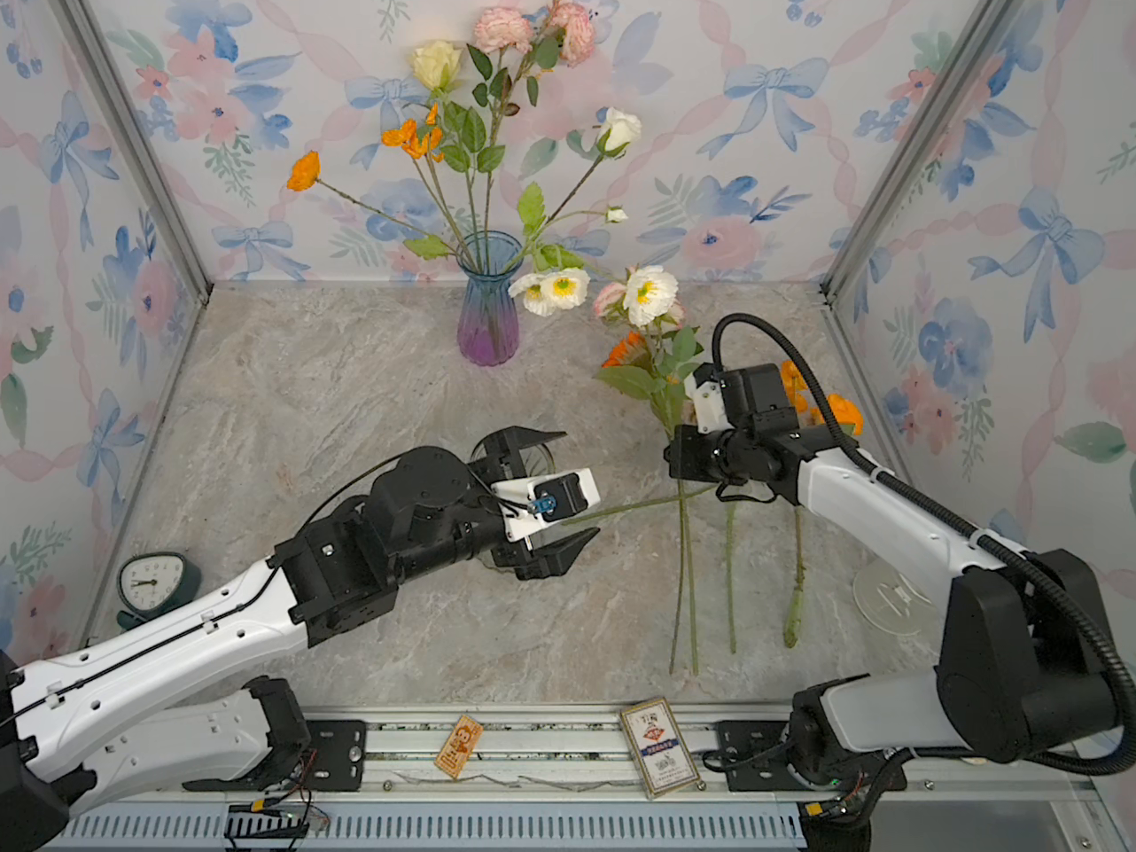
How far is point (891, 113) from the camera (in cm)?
100.4
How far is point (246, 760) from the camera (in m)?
0.62
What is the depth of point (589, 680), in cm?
81.3
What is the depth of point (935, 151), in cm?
100.3
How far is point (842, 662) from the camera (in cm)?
82.7
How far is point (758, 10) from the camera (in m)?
0.89
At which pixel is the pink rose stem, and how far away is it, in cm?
(508, 54), 90.5 cm
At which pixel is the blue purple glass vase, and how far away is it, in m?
(489, 316), 1.047 m
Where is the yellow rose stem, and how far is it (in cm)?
(437, 66), 89.3 cm
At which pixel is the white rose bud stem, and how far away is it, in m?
(618, 129), 0.836 m
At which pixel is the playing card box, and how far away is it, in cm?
(662, 759), 74.1 cm
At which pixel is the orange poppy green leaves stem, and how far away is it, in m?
(797, 597), 0.852 m
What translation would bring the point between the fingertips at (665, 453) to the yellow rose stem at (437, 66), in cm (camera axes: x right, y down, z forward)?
-31.3, -52.5, -1.6
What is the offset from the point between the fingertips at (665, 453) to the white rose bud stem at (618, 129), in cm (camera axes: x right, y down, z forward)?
-8.0, -42.0, -7.3
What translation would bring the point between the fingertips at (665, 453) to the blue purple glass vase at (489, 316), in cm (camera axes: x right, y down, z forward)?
-24.0, -19.7, 13.7
